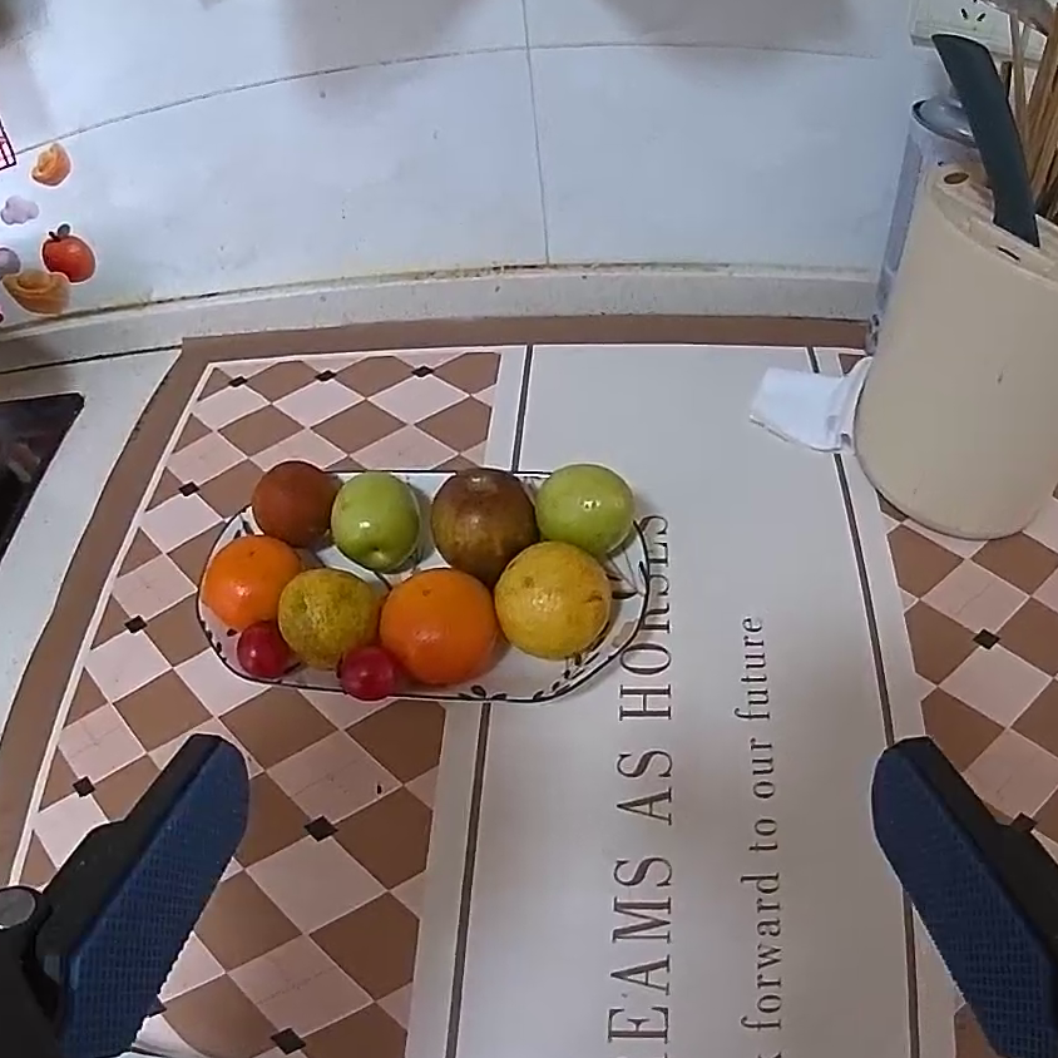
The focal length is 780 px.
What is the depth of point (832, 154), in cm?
50.4
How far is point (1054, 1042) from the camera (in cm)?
5.5
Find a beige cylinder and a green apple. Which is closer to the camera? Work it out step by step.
Beige cylinder: at (998, 347), depth: about 36.1 cm
Green apple: at (377, 523), depth: about 44.2 cm
Depths: 36.1 < 44.2
Closer to the camera: beige cylinder
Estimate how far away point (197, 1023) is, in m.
0.31
